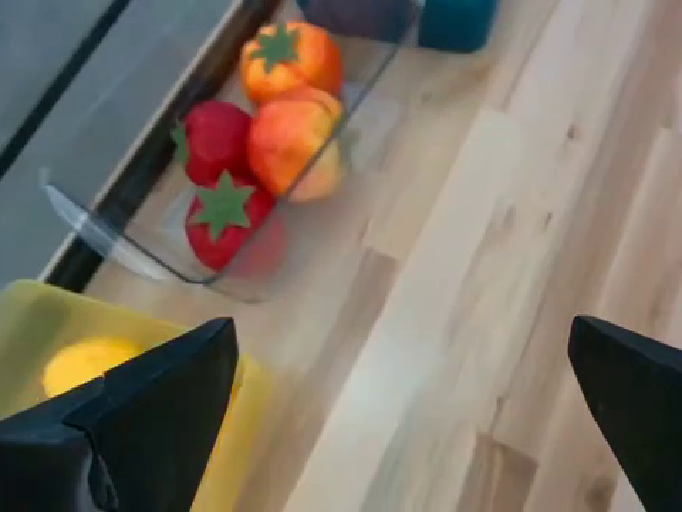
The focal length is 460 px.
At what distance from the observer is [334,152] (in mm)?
313

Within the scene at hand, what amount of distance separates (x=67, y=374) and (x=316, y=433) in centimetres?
16.6

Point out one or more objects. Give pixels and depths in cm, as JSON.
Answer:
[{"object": "lemon", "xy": [88, 364], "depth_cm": 30.6}]

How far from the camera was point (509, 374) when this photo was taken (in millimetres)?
296

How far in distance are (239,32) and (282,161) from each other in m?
0.204

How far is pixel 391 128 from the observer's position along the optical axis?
37.9cm

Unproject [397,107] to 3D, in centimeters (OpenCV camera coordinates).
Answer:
(4.7, -12.4, 38.5)

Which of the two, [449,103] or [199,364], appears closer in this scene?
[199,364]

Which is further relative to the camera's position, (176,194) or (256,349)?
(176,194)

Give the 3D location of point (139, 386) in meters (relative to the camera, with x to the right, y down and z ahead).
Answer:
(-0.031, 0.020, 0.073)

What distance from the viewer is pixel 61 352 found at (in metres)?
0.313

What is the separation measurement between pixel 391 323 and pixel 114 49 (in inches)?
71.49

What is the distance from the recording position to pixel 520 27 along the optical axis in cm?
39.0

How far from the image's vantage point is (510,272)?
0.319m

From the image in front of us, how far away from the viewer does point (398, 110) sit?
38.3cm

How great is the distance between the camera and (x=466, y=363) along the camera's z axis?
0.303 meters

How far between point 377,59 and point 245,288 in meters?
0.231

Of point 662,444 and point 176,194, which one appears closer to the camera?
point 662,444
